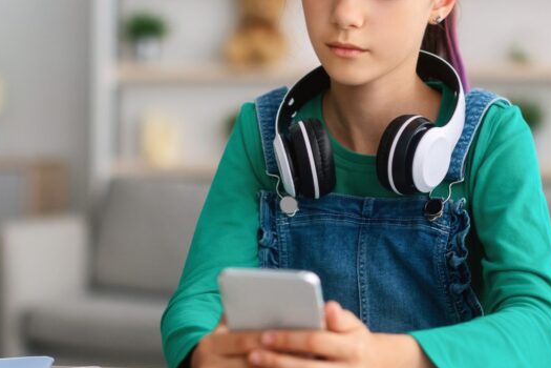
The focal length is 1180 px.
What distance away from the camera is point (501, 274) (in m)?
1.09

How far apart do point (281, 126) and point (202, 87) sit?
397cm

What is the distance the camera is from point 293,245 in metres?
1.21

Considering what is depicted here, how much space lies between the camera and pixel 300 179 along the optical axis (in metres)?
1.17

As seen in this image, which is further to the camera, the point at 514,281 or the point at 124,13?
the point at 124,13

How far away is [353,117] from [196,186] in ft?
9.54

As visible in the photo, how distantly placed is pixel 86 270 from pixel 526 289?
329 cm

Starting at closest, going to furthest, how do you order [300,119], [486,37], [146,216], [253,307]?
[253,307]
[300,119]
[146,216]
[486,37]

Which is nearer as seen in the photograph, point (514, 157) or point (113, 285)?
point (514, 157)

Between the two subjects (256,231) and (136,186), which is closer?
(256,231)

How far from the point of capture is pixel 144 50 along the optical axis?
5034 millimetres

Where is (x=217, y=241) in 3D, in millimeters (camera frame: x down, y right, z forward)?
(57, -58, 1201)

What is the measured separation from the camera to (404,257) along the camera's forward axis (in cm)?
117

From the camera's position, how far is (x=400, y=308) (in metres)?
1.20

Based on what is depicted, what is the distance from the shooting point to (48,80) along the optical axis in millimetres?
5350

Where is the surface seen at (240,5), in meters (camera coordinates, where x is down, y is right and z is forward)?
(-0.76, -0.15, 5.05)

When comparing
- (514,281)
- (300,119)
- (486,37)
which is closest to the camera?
(514,281)

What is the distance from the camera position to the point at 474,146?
3.86 ft

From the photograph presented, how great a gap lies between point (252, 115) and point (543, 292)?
388 millimetres

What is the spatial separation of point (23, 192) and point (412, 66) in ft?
12.5

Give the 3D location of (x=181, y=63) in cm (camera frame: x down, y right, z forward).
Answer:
(-52, -41, 516)

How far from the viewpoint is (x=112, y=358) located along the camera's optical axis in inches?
144

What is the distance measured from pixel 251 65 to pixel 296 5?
0.32 m
